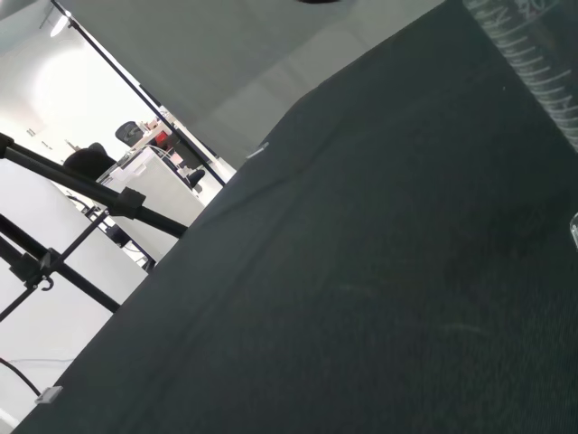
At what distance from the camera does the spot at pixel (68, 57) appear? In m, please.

6.838 m

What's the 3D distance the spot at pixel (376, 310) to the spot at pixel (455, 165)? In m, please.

0.114 m

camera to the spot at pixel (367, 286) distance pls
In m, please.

0.285 m

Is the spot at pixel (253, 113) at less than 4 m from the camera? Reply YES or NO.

YES

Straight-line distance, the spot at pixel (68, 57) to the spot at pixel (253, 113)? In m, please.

5.592 m

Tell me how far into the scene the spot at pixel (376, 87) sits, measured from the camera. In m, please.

0.607 m

